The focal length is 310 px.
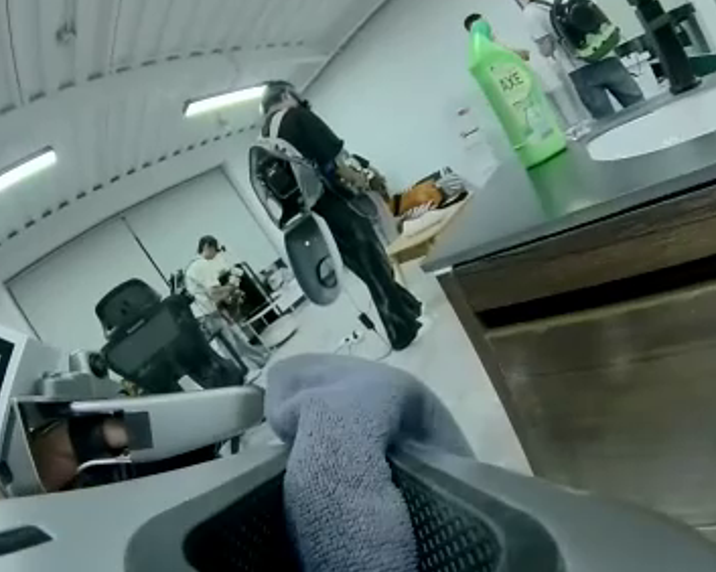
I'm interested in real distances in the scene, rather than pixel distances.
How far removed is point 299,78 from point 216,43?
5.334 feet

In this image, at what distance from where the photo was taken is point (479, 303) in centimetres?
29.2

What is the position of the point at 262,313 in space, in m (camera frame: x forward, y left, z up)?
(3.638, 1.169, -0.334)

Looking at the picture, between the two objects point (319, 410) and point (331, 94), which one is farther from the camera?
point (331, 94)

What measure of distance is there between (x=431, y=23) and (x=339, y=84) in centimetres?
143.2

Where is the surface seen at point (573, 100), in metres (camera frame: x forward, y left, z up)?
(0.406, -0.354, 0.306)

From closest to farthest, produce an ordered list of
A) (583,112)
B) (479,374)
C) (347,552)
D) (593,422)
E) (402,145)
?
(347,552) < (593,422) < (583,112) < (479,374) < (402,145)

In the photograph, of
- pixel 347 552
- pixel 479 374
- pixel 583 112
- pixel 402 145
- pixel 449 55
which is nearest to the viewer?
pixel 347 552

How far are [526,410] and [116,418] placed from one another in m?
0.394

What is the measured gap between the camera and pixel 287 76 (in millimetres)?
3468

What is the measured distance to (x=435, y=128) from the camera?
3.425m

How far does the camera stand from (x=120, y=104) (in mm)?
2126

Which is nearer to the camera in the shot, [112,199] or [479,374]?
[479,374]

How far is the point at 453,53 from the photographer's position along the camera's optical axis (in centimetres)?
284.6

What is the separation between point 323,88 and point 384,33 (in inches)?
45.37

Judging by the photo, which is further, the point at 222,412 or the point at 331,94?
the point at 331,94

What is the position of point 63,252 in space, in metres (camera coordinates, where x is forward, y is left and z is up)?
(2.811, 3.549, 0.439)

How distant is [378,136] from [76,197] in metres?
3.905

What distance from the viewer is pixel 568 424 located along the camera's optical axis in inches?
11.95

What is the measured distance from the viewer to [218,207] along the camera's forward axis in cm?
416.7

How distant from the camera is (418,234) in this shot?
2.043m

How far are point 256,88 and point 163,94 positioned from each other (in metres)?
0.975

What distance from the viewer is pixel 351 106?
381.5 centimetres
